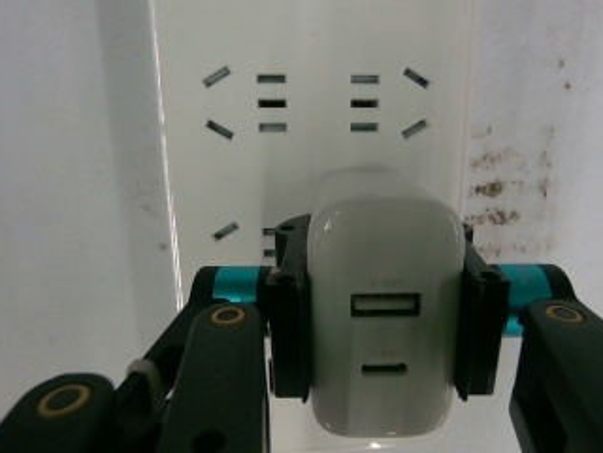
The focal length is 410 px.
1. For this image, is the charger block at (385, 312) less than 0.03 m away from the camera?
no
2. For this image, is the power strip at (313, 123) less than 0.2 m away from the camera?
yes
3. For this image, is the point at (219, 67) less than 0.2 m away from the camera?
yes
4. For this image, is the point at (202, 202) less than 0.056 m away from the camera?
no
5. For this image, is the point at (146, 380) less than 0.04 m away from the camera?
no
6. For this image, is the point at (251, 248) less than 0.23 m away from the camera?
yes
